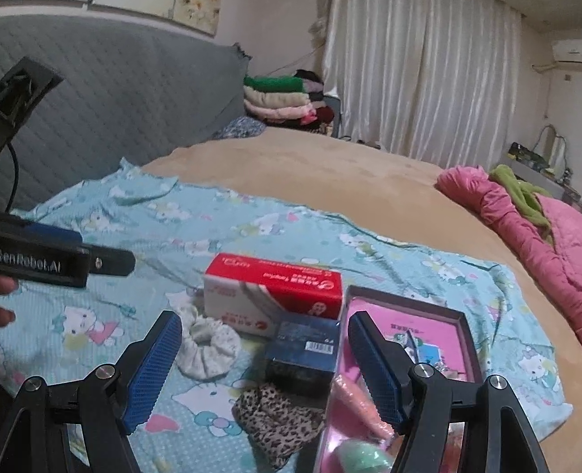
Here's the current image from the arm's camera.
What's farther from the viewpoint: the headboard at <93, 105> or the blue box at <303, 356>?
The headboard
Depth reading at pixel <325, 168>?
Roughly 1.103 metres
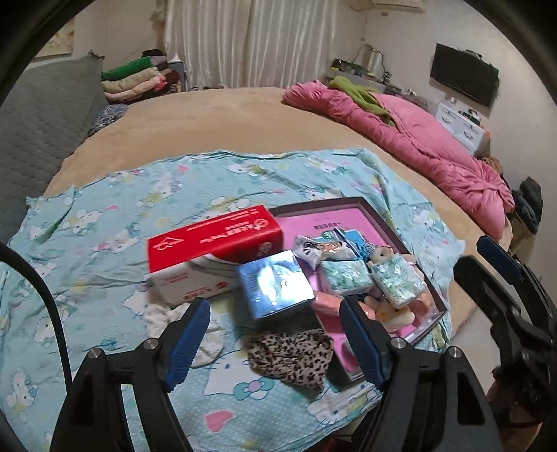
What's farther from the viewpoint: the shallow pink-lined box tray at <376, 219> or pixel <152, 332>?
The shallow pink-lined box tray at <376, 219>
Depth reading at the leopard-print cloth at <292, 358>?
Roughly 0.221 metres
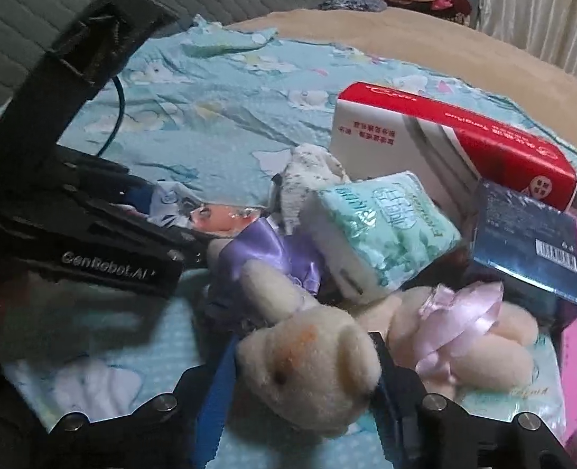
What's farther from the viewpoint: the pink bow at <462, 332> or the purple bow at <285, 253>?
The purple bow
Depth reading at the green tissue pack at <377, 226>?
Roughly 0.136 metres
